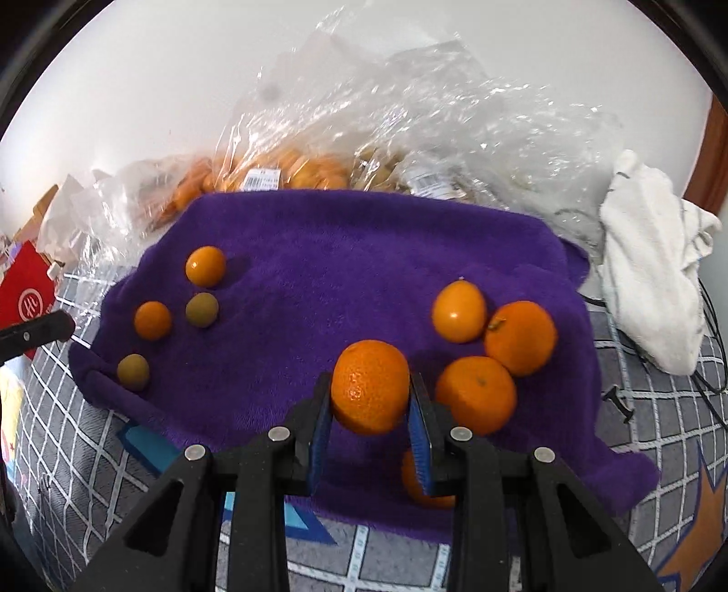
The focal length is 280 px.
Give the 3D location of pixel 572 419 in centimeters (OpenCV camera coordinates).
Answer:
(10.2, 5.5, 10.6)

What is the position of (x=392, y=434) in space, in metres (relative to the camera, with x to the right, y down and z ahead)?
(0.012, 0.064, 0.135)

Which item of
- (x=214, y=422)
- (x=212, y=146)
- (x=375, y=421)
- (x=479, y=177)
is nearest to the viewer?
(x=375, y=421)

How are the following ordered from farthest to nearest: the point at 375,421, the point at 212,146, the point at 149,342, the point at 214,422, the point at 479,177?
the point at 212,146 → the point at 479,177 → the point at 149,342 → the point at 214,422 → the point at 375,421

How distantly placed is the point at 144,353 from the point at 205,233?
0.123 meters

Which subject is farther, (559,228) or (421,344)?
(559,228)

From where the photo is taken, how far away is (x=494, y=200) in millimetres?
207

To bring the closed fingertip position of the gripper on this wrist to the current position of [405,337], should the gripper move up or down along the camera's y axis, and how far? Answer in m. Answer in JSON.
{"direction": "up", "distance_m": 0.020}

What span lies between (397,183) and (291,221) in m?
0.097

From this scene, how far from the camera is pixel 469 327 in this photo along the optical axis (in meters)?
0.147

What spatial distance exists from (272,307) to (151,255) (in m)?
0.136

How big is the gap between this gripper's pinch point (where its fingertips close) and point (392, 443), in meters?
0.033

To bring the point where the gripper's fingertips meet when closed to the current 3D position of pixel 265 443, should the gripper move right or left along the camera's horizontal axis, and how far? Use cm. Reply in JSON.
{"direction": "left", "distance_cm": 3.2}

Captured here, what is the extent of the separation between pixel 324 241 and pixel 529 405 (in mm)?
190

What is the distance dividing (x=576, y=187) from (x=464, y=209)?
164mm

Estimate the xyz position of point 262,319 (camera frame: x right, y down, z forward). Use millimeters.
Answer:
(-73, 6, 182)

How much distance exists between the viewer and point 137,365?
5.64 inches

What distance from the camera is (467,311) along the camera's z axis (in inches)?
5.80

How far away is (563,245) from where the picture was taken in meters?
0.174

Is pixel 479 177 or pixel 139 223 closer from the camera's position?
pixel 479 177

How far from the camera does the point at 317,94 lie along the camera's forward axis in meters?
0.235

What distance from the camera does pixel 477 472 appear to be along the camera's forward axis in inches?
2.35

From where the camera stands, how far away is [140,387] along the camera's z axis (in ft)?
0.469

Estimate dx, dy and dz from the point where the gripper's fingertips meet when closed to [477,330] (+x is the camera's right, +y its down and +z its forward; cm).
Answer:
(5.9, -2.5, 1.9)

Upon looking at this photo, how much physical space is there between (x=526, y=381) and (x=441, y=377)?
5.4cm

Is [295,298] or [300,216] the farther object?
[300,216]

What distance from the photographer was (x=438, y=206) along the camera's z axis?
7.87 inches
